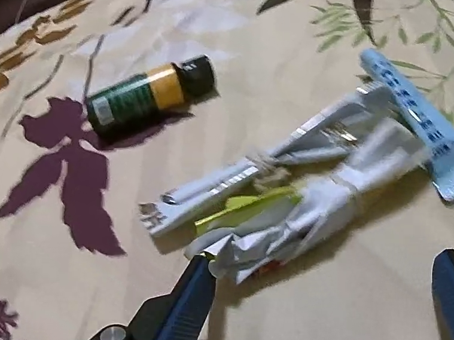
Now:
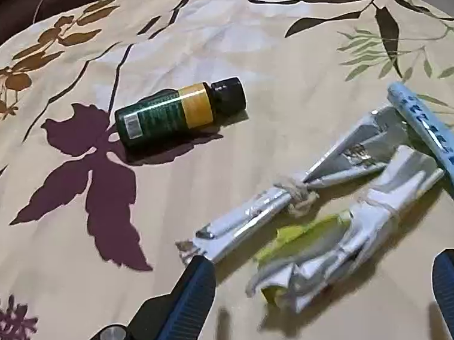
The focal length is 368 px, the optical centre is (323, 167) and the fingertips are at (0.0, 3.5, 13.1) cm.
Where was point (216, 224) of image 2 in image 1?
[177, 194]
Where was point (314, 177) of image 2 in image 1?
[284, 152]
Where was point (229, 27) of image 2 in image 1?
[202, 9]
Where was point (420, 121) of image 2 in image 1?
[391, 86]
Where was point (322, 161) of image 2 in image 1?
[295, 136]
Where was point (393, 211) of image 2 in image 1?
[355, 191]
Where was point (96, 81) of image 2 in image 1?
[71, 74]
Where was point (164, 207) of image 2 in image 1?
[136, 189]
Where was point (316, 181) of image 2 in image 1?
[286, 157]
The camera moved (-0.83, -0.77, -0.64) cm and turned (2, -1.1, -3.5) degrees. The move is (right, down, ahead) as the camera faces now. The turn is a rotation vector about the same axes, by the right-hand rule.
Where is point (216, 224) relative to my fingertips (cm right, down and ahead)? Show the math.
Same point in image 1: (177, 194)
Lens distortion: too large to triangulate
Estimated depth ≈ 13.8 cm
Right of the camera ≈ -4.2 cm
Down from the camera ≈ 2.2 cm
From the fingertips = (right, down, depth) − fingertips = (-4.2, 2.2, 13.8) − (0.0, 3.5, 13.1) = (-4.2, -1.3, 0.7) cm
Between the fingers? maybe
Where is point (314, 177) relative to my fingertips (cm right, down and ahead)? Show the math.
Same point in image 1: (284, 152)
Lens distortion: small
Without the rotation = (284, 152) rotated by (-2, 1.1, 3.5) degrees = (292, 163)
Shift in x = 292 − 314 = -22 px
Pixels from centre = 292 − 323 = -31 px
Depth = (focal length × move right − pixels from centre × move ahead) ÷ shift = (368 × (-0.83) − (-31) × (-0.64)) ÷ (-22) = (-305.44 − 19.84) ÷ (-22) = -325.28 ÷ (-22) = 14.8 cm
Right of the camera = (x − centre x) × depth ÷ focal length = (314 − 323) × 14.8 ÷ 368 = -0.4 cm
Down from the camera = (y − centre y) × depth ÷ focal length = (177 − 167) × 14.8 ÷ 368 = 0.4 cm
From the fingertips = (right, down, depth) − fingertips = (-0.4, 0.4, 14.8) − (0.0, 3.5, 13.1) = (-0.4, -3.1, 1.7) cm
Between the fingers? no
